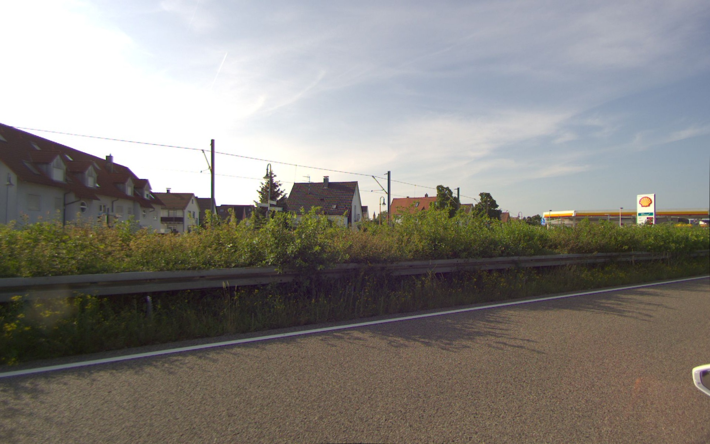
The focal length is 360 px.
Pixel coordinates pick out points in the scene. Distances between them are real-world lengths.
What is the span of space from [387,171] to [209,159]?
15866 millimetres

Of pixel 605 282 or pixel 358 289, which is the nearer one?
pixel 358 289

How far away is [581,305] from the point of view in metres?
6.84

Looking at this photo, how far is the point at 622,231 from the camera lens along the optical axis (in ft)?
39.7

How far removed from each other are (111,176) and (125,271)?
5122cm

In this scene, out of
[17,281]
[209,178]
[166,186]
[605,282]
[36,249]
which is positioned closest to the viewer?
[17,281]

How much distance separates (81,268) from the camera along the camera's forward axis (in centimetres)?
488

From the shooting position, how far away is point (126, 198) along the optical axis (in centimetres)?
4799

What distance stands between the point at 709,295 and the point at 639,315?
3774 mm

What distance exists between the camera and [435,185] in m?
60.1

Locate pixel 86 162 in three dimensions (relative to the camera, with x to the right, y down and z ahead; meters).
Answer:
(-29.20, -6.43, 39.15)

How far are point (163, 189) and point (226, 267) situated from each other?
76594 millimetres

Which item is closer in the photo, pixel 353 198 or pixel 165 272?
pixel 165 272

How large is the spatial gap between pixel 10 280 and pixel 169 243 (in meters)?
2.16

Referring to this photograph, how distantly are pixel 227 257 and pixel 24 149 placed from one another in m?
40.8

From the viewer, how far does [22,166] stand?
31.1 m

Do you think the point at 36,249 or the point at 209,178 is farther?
the point at 209,178

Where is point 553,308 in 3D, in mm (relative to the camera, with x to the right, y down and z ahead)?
(3599, 1469, 6690)

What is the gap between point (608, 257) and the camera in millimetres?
11164

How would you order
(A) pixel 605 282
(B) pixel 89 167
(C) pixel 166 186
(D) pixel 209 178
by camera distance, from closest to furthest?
(A) pixel 605 282, (D) pixel 209 178, (B) pixel 89 167, (C) pixel 166 186

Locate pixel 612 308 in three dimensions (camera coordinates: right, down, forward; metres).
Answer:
(4.67, 1.47, 6.66)

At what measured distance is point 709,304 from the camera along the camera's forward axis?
7194mm

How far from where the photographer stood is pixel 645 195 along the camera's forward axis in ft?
169
